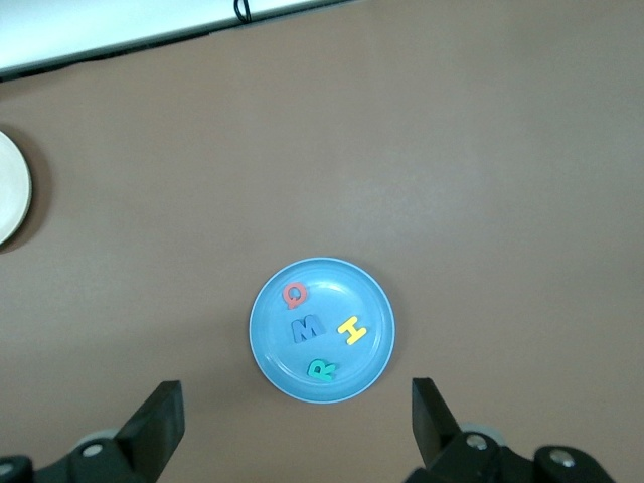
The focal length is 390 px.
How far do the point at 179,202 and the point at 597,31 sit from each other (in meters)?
0.642

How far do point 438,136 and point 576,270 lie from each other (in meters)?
0.269

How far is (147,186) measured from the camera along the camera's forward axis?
561 millimetres

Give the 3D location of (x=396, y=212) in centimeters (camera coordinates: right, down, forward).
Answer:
(10.3, -4.3, 55.1)

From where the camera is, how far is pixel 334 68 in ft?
1.829

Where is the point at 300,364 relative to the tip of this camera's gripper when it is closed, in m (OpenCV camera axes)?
(-0.022, 0.110, 0.378)

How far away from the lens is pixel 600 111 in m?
0.544

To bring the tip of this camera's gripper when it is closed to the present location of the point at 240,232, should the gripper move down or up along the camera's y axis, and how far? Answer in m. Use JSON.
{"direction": "up", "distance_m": 0.074}

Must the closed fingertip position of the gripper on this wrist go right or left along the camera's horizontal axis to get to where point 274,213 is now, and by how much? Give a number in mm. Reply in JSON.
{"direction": "left", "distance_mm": 60}

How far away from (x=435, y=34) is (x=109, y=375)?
67.9cm

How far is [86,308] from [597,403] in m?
0.737

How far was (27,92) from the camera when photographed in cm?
56.8

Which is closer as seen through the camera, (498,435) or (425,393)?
(425,393)

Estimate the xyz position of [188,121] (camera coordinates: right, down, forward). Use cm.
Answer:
(-19.6, -17.7, 56.1)

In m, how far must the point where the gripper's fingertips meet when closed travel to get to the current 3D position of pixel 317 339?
0.387

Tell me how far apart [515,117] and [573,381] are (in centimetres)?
38.0

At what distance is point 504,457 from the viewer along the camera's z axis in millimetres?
100

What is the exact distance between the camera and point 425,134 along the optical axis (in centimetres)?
55.2

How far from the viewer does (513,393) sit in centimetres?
54.1

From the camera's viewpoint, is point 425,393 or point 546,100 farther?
point 546,100

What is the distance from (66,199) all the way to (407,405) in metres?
0.572

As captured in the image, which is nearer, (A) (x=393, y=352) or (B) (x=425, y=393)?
(B) (x=425, y=393)

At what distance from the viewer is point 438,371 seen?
0.544m

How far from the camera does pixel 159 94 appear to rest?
56.3 cm

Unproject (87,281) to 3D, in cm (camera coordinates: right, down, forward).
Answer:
(-34.4, 5.5, 56.1)
